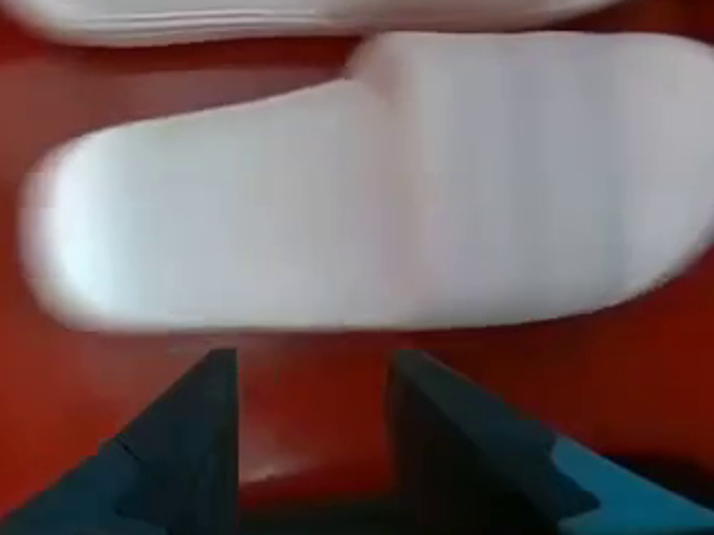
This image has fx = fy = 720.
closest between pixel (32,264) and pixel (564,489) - Pixel (564,489)
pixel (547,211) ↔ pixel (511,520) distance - 6.9 in
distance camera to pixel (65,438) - 10.7 in
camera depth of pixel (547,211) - 9.1 in
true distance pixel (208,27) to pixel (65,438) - 6.7 in
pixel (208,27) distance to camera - 10.3 in
